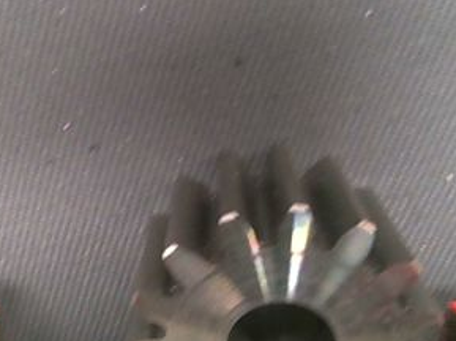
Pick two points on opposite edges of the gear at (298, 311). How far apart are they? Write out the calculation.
True span ~ 3.9 cm
Edge pixels: (135, 287), (437, 332)
Span in the image = sqrt((437 - 135)**2 + (332 - 287)**2) = 305 px
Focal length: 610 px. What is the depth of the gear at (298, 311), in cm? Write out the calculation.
Distance from the camera = focal length * true span / span in the image = 610 * 3.9 / 305 = 7.8 cm
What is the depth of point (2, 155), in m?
0.100
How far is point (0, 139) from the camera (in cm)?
9.9
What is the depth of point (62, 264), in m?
0.106
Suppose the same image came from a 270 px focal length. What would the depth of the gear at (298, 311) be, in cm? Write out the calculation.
Distance from the camera = focal length * true span / span in the image = 270 * 3.9 / 305 = 3.5 cm
